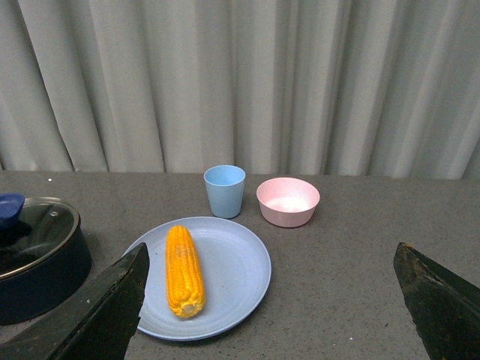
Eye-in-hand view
Input: Sweeping left in the camera image, does the gripper travel toward or away from the corn?
Output: toward
Input: Would a small move of the gripper to the camera's right take it farther from the corn?
Output: yes
